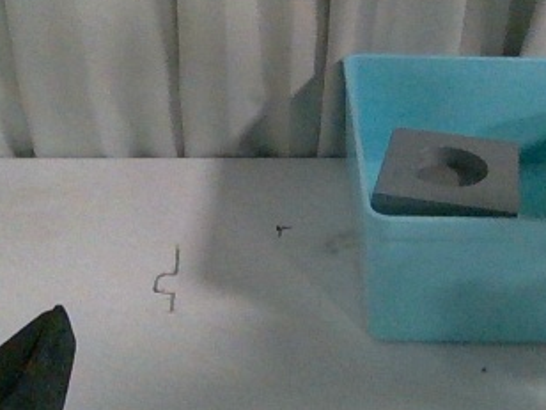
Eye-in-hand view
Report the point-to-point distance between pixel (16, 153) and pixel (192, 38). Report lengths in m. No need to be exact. 0.21
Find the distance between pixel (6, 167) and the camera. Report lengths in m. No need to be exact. 0.63
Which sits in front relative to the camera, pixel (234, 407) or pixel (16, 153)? pixel (234, 407)
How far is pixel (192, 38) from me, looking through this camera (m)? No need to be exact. 0.56
